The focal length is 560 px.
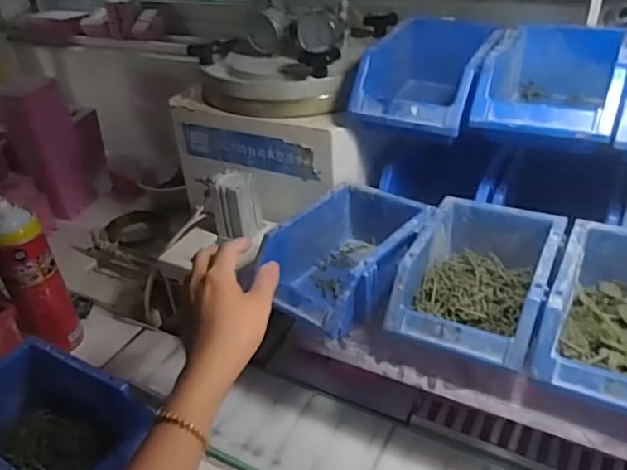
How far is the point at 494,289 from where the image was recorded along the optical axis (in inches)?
21.36

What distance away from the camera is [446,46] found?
70.9 centimetres

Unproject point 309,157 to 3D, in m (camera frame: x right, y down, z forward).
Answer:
(-0.005, -0.090, 0.657)

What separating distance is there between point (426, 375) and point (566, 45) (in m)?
0.401

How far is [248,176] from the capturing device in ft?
2.201

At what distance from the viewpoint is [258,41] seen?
2.384 ft

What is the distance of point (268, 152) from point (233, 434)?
0.329m

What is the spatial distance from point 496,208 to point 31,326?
556 mm

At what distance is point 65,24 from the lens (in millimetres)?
1276

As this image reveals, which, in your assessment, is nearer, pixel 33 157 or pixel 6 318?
pixel 6 318

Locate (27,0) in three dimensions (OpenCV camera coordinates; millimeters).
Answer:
(-718, -589, 1386)

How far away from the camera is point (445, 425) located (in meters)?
0.579

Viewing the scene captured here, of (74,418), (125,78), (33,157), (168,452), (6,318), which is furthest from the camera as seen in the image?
(125,78)

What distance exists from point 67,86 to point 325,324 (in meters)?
1.090

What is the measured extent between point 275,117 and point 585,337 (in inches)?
15.75

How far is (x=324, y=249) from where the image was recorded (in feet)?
2.134

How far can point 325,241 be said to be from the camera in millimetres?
649

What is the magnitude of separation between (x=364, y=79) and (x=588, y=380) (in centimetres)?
36.2

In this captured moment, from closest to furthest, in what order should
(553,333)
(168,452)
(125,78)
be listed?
(168,452) → (553,333) → (125,78)

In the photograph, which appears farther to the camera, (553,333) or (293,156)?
(293,156)

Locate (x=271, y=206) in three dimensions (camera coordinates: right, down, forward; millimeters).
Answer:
(-54, -36, 712)

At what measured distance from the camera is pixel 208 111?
2.301 ft
